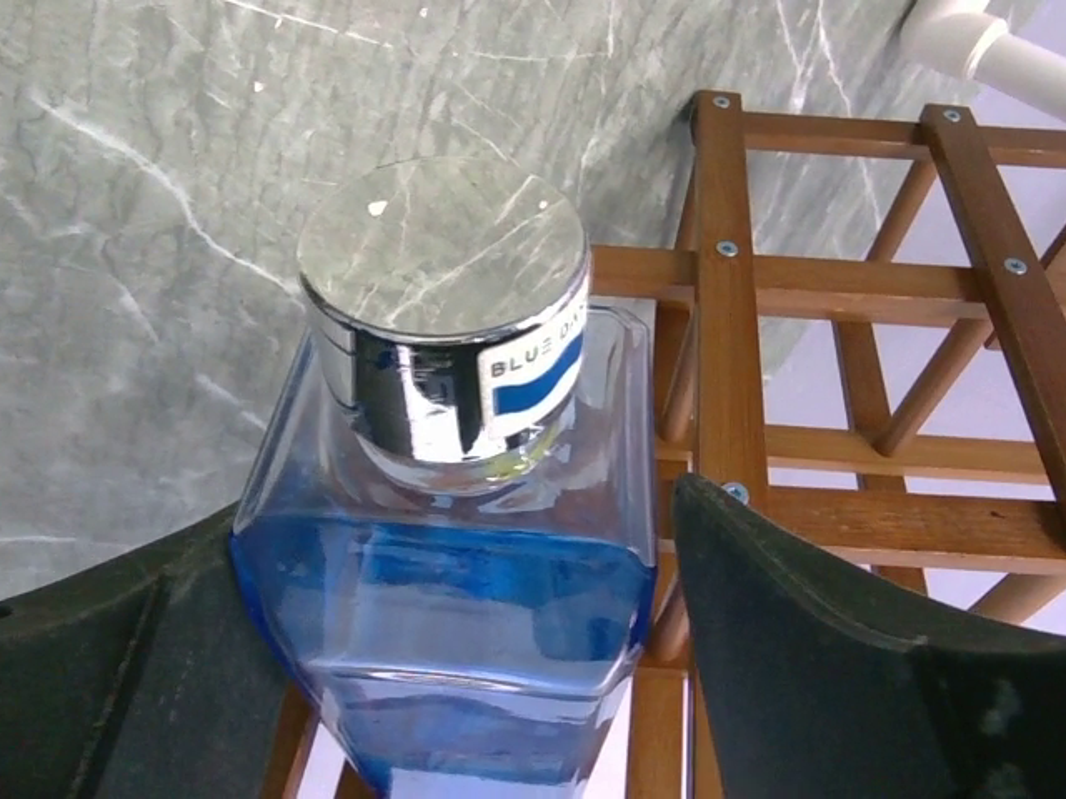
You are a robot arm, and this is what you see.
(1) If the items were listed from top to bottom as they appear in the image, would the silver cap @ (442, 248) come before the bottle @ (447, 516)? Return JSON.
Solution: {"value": "yes"}
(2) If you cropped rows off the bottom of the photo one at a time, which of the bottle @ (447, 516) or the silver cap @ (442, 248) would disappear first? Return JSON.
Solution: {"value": "the bottle"}
